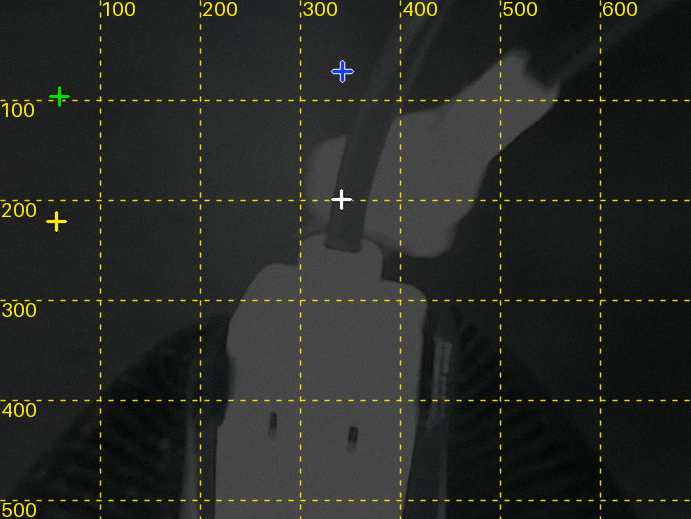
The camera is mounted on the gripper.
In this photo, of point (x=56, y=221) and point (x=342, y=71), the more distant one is point (x=56, y=221).
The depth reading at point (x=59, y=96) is 5.2 in.
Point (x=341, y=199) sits 4.6 in from the camera.
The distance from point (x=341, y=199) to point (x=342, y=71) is 0.9 in.
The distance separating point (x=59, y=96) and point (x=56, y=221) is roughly 1.0 in.
